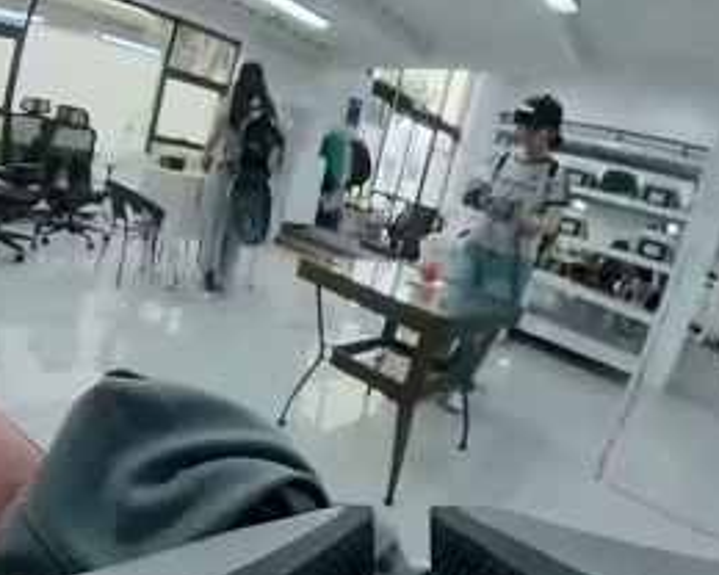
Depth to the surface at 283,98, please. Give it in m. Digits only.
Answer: 4.61
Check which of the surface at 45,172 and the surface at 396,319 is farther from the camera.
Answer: surface at 45,172
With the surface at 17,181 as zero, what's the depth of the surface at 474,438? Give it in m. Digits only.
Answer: -0.76
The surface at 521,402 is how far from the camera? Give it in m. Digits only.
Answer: 2.21
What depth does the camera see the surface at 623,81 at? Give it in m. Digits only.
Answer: 3.21
